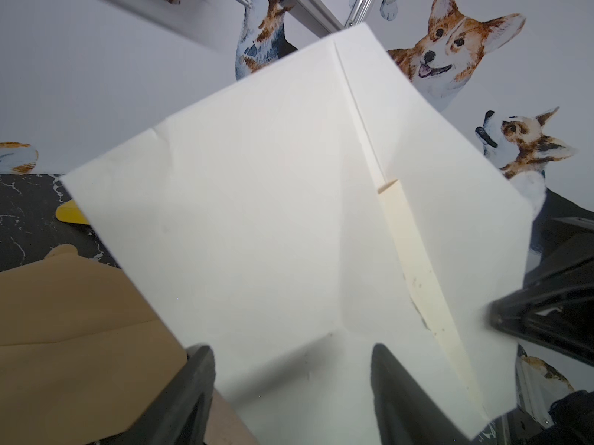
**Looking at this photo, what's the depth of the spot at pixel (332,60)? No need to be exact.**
4in.

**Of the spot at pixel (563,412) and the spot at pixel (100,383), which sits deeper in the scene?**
The spot at pixel (563,412).

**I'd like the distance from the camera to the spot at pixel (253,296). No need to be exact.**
4in.

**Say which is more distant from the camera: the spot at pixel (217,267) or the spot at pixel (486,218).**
The spot at pixel (486,218).

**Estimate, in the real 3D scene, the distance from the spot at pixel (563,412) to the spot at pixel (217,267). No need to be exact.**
19in.

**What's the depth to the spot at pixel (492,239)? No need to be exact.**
5in.

